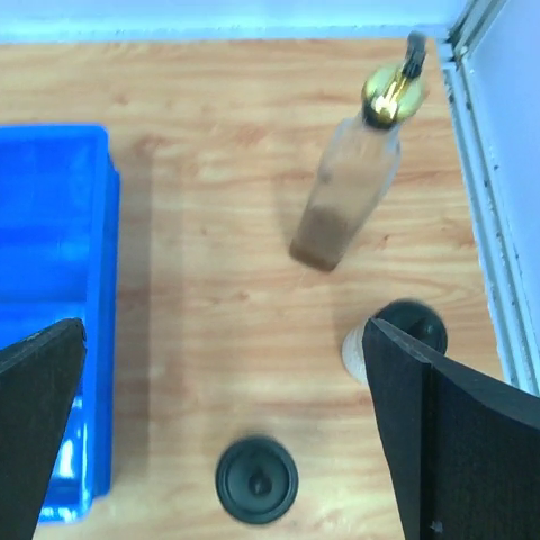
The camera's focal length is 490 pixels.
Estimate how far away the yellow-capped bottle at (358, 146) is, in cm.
33.8
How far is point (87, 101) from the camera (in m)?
0.573
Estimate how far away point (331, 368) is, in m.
0.487
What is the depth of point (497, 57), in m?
0.596
